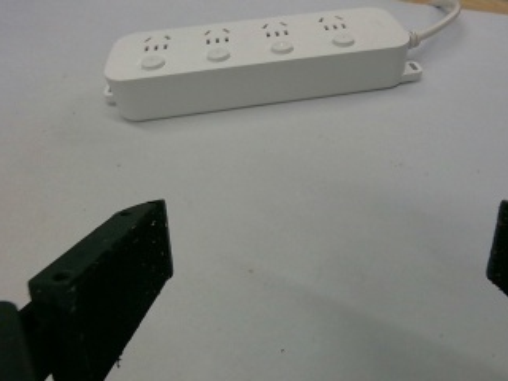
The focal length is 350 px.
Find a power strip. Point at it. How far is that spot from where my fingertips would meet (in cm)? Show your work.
Where the fingertips would meet: pixel (321, 217), depth: about 11.2 cm
Power strip: pixel (230, 65), depth: about 21.7 cm
Forward = object depth - fingertip depth = 21.7 - 11.2 = 10.5 cm
Right of the fingertips: about -4.9 cm
Down from the fingertips: about -8.8 cm
Straight-line distance = sqrt(forward^2 + right^2 + down^2) = sqrt(10.5^2 + (-4.9)^2 + (-8.8)^2) = 14.5 cm
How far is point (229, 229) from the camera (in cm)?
17.3
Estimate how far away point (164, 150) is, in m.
0.214
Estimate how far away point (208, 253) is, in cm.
16.5
